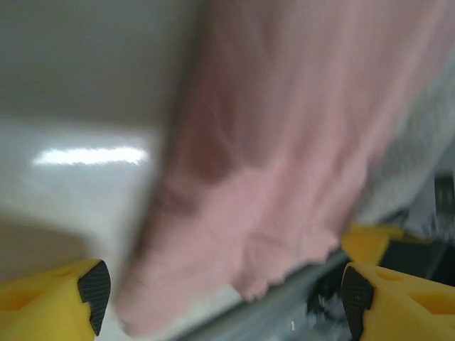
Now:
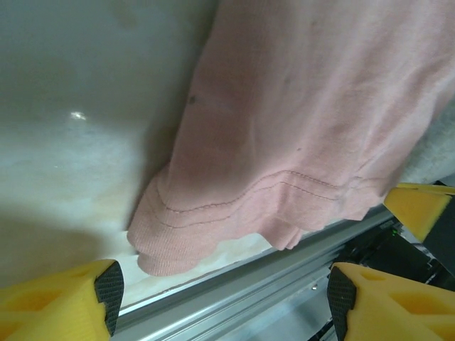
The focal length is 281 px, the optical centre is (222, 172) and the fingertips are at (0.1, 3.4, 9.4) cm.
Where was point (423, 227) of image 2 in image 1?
[374, 261]
